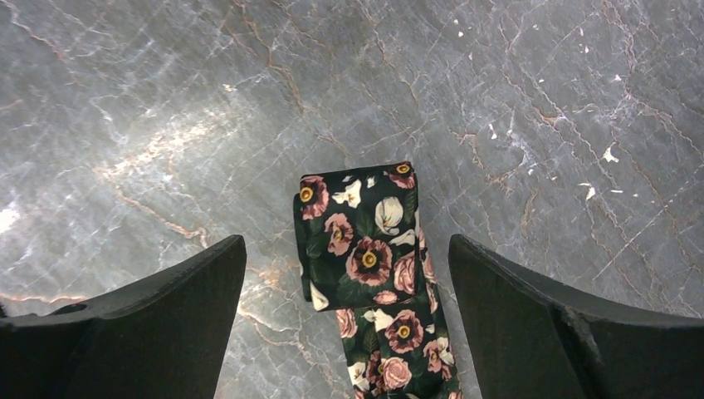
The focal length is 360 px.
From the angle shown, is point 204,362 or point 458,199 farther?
point 458,199

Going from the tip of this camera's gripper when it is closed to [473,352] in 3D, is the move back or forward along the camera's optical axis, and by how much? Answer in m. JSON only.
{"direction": "back", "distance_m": 0.028}

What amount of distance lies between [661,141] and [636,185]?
31 mm

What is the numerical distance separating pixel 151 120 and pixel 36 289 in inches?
4.36

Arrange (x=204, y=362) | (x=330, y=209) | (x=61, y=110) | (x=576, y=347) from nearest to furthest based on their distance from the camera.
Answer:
(x=576, y=347), (x=204, y=362), (x=330, y=209), (x=61, y=110)

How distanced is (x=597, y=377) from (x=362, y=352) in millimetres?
160

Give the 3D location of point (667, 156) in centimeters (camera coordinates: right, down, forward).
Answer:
(19.7, -2.7, 22.1)

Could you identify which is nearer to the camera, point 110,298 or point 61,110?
point 110,298

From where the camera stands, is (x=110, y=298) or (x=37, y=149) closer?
(x=110, y=298)

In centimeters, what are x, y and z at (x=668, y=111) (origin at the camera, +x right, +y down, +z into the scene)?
(19.5, -5.4, 21.8)

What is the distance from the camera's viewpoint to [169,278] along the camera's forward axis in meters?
0.095

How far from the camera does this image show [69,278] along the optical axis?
194 millimetres

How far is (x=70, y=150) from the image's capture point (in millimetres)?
187

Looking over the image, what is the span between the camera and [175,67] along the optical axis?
0.188 m

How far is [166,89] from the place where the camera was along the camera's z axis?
0.189m

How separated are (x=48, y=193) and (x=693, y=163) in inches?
14.85

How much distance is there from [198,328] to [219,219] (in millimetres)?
103

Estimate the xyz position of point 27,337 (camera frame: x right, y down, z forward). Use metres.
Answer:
(-0.044, 0.019, 0.049)

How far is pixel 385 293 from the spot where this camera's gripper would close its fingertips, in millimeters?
38

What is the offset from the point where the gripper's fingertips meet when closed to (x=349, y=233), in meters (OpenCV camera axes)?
(0.001, -0.002, 0.013)

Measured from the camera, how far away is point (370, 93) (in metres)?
0.200

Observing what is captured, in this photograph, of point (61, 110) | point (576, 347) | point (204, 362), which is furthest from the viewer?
point (61, 110)

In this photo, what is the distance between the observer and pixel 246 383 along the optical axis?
0.209 m

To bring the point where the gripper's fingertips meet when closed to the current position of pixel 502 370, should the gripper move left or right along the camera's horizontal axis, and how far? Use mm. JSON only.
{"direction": "right", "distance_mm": 43}

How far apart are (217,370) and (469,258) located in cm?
9.2

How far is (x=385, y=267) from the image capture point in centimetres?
16.5

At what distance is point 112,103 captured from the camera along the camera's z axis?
187mm
